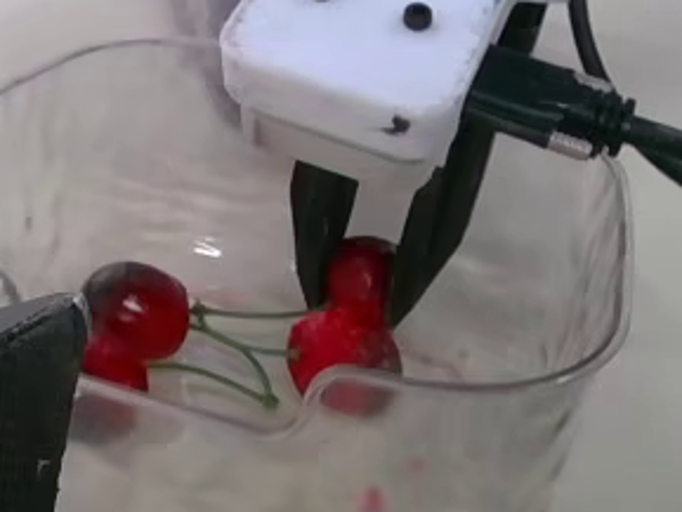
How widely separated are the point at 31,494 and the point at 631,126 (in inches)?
4.98

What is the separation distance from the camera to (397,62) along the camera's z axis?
16.4 centimetres

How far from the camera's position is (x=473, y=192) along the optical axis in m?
0.23

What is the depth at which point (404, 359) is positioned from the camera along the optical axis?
27.4 centimetres

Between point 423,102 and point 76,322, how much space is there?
0.275 feet

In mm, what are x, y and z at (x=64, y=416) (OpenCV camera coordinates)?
(-27, 16, 92)

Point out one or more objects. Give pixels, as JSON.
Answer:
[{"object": "bowl", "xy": [569, 279]}]

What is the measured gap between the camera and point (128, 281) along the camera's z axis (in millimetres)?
240

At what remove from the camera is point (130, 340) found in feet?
0.79

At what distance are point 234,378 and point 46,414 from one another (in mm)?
182

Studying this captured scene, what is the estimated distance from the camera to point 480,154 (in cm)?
22.4

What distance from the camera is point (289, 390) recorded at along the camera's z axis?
0.873 feet

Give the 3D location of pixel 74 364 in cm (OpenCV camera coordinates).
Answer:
(-2.7, 1.1, 9.3)

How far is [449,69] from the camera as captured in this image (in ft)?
0.54
